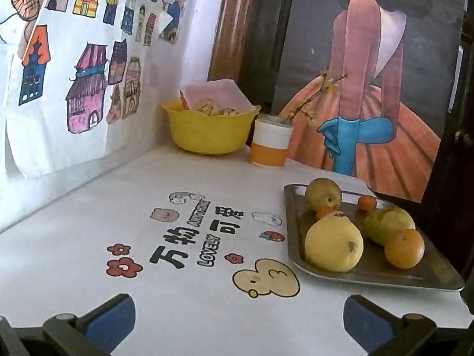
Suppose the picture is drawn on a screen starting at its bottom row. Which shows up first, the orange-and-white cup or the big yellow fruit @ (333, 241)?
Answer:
The big yellow fruit.
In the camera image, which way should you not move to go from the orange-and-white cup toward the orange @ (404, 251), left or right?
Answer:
Left.
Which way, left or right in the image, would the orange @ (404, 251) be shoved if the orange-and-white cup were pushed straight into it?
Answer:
Right.
